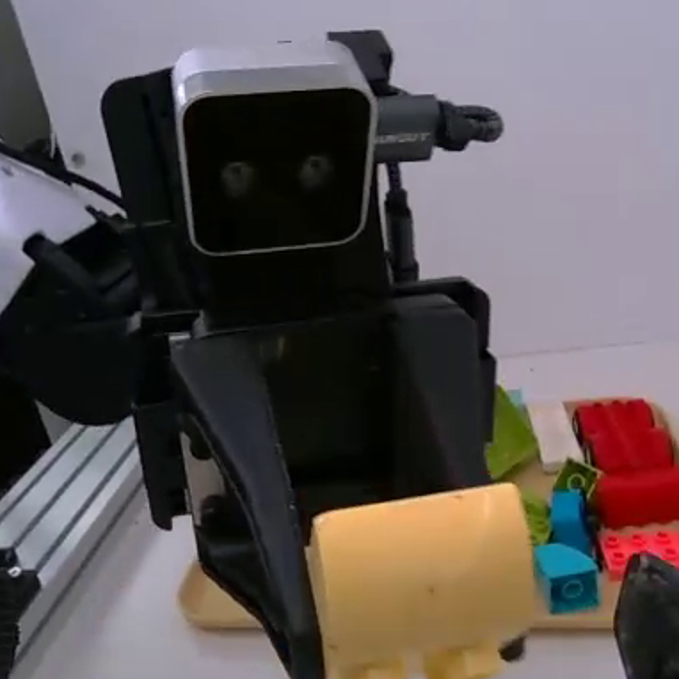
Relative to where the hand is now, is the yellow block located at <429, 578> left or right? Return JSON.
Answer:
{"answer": "right"}
